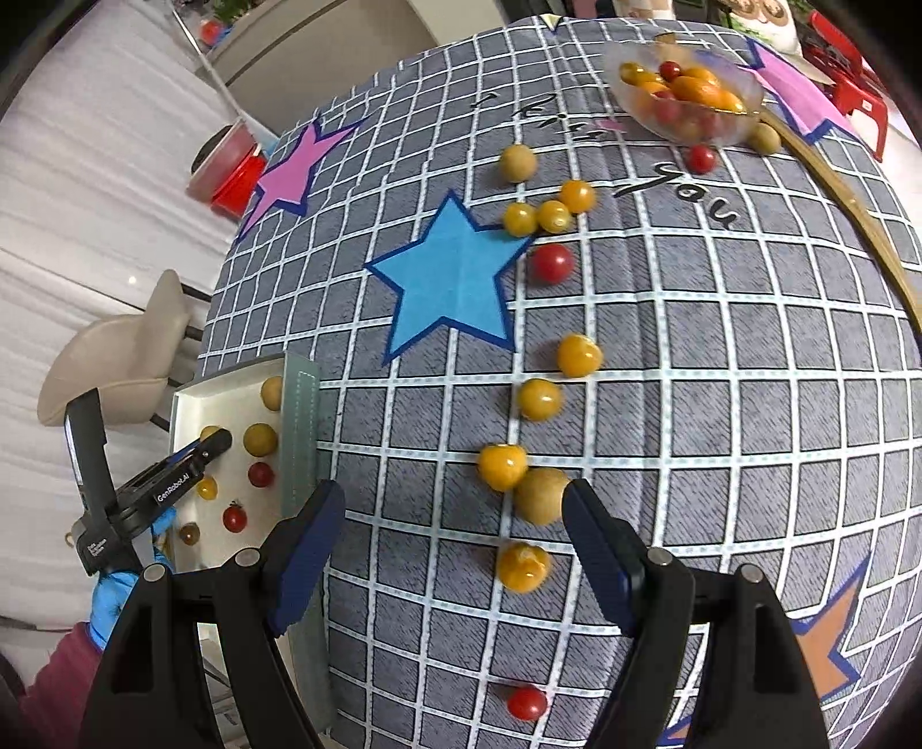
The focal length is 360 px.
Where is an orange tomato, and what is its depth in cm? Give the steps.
Location: (503, 465)
Edges: (477, 468), (528, 468)
Apparent size = 528 - 477 = 51 px
True size ≈ 2.4 cm
Distance from the camera = focal length × true size / apparent size = 360 × 2.4 / 51 = 16.9 cm
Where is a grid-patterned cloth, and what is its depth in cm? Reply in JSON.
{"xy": [721, 404], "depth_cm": 13.7}
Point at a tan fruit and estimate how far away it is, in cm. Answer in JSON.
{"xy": [542, 496], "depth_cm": 14.7}
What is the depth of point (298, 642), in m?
0.17
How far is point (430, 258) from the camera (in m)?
0.23
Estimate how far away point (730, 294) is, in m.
0.14
